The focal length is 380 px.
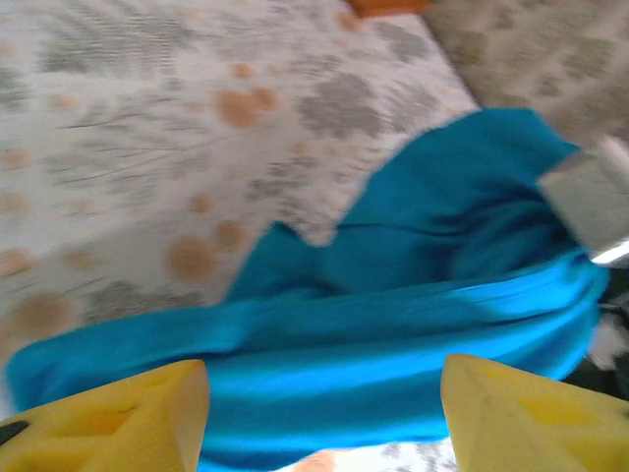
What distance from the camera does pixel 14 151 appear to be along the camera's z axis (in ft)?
0.90

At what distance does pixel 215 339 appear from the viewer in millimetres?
175

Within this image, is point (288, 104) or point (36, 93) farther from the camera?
point (288, 104)

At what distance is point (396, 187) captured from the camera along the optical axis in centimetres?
19.3

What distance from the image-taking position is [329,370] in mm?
158

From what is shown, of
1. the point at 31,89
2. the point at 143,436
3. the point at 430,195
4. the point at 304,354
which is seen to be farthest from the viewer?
the point at 31,89

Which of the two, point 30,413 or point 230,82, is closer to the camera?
point 30,413

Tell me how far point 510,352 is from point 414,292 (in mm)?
43

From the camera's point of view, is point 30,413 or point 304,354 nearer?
point 30,413

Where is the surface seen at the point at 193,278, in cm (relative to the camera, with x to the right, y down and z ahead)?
(-10.1, 3.4, 30.9)

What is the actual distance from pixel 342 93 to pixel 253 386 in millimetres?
422

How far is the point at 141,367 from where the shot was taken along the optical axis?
0.18 meters

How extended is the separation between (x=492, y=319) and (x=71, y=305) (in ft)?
0.86

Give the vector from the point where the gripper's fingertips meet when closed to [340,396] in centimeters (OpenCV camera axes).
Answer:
(0.8, 3.3, 6.6)

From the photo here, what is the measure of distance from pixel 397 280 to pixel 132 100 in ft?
0.96

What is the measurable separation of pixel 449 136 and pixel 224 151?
237 mm

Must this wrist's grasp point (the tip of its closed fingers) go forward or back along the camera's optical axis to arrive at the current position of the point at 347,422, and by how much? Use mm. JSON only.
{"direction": "forward", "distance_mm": 63}

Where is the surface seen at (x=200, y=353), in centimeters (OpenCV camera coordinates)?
(-5.5, 5.4, 17.8)

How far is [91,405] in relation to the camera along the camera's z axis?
0.07 meters

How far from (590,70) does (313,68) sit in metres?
0.46

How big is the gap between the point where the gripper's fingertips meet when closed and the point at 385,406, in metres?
0.07

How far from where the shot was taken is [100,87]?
32.7 cm

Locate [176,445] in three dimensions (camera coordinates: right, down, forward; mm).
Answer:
(-28, 42, 76)

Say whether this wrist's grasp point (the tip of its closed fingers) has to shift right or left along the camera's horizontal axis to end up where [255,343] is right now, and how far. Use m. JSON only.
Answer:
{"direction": "left", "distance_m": 0.030}

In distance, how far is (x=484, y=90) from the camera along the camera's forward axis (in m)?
0.72

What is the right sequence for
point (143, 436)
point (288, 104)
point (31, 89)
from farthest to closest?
point (288, 104) > point (31, 89) > point (143, 436)

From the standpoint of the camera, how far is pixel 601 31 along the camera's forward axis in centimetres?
57.6
